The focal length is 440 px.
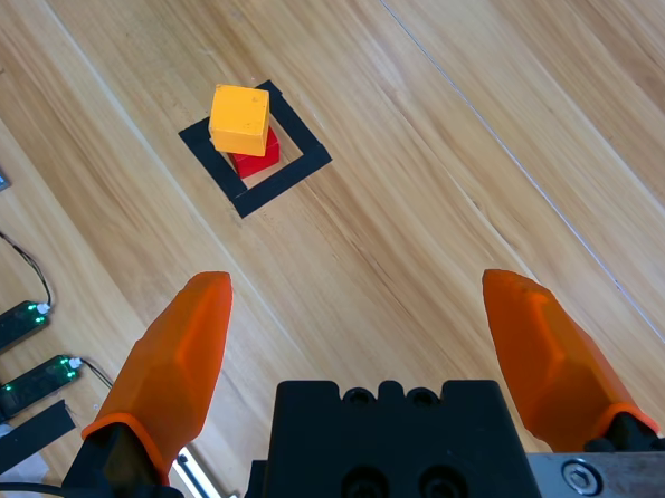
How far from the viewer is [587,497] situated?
0.07 meters

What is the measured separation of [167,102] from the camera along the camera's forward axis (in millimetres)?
416

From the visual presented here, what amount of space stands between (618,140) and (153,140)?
1.550ft

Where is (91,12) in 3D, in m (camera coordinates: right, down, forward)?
(-0.232, -0.227, 0.428)

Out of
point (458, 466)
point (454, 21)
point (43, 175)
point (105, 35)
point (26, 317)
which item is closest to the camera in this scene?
point (458, 466)

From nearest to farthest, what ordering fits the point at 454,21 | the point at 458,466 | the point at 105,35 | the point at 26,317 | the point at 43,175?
the point at 458,466, the point at 26,317, the point at 43,175, the point at 105,35, the point at 454,21

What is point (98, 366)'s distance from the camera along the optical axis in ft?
1.17

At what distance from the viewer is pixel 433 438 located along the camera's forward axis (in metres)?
0.07

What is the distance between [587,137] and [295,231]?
1.062 feet

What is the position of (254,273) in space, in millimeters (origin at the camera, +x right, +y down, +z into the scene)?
(-69, 21, 388)

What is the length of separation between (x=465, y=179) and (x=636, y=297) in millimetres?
205

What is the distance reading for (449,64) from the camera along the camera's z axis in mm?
459

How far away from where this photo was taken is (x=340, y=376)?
37.5cm

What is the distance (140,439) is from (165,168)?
1.156 ft

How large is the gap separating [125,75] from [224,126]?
0.523 feet

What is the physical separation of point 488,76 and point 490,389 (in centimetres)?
45.4

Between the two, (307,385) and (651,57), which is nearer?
(307,385)

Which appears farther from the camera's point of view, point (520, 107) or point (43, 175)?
point (520, 107)

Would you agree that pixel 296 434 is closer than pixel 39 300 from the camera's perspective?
Yes

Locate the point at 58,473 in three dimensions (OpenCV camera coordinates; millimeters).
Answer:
(-212, 174, 334)

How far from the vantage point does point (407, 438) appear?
7.1cm

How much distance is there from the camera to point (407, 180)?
424 millimetres

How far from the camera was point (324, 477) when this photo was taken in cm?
6.5
